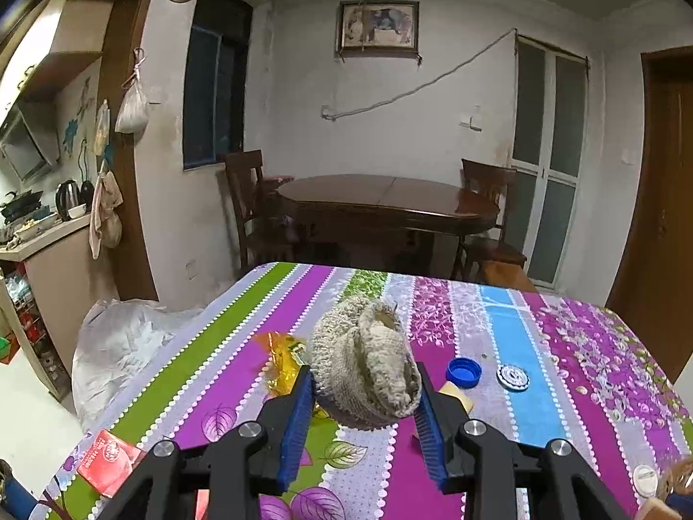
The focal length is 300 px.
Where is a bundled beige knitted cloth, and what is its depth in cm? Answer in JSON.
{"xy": [365, 364], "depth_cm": 8.5}
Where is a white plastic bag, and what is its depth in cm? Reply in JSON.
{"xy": [121, 341], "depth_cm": 90.5}
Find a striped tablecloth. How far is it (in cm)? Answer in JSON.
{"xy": [409, 513], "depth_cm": 17.5}
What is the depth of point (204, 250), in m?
1.570
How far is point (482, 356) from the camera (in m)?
0.343
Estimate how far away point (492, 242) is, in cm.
198.7
